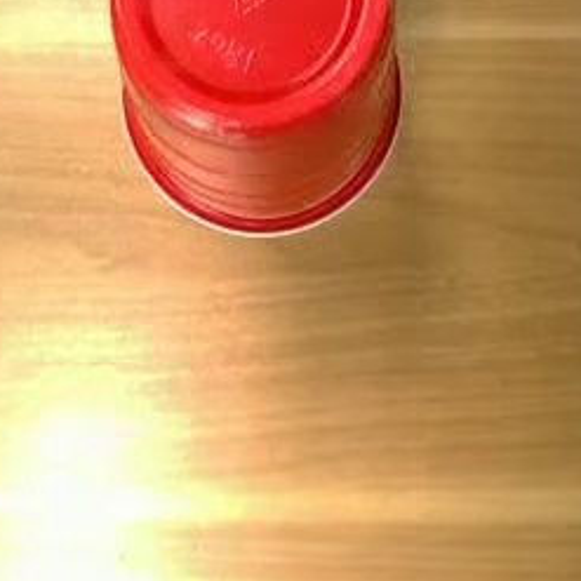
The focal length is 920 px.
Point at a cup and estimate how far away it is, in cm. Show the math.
Position in the image: (252, 17)
Opposite edges: (119, 54), (391, 31)
Size in pixels = sqrt((391 - 119)^2 + (54 - 31)^2) = 273 px
Actual size: about 6.0 cm
Depth = focal length * actual size / size in pixels = 920 * 6.0 / 273 = 20.2 cm
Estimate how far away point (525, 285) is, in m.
0.317
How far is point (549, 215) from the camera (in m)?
0.316
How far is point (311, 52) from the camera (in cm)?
20.3
